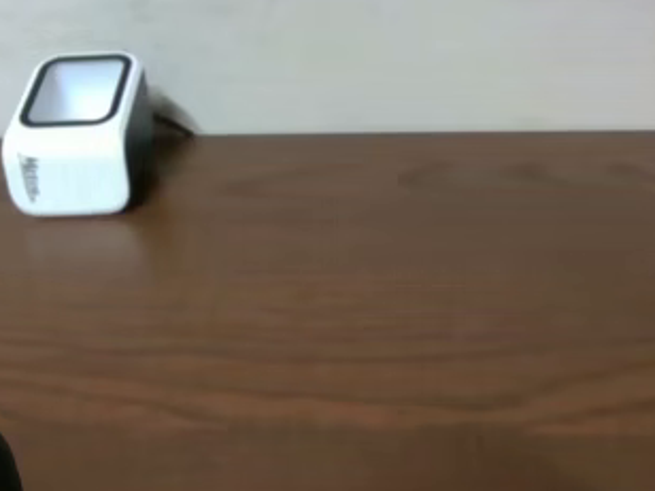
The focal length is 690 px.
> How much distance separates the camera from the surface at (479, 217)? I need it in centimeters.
About 47.2cm.
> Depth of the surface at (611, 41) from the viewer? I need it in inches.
21.4in.
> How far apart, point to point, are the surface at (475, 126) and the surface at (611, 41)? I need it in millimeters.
About 128mm, straight-line.
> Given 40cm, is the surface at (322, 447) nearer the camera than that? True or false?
True.
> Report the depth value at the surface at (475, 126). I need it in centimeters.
The surface at (475, 126) sits about 59.6cm away.
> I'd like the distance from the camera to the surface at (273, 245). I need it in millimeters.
Somewhere near 460mm.
